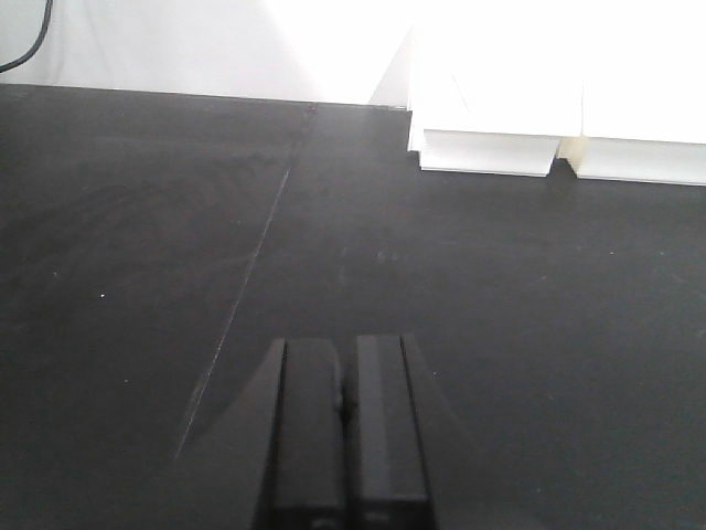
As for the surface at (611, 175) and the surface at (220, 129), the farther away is the surface at (220, 129).
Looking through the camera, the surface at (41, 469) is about 26.7 cm away.
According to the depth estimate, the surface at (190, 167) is 56.4 cm from the camera.
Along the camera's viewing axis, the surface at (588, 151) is 53.8 cm out.
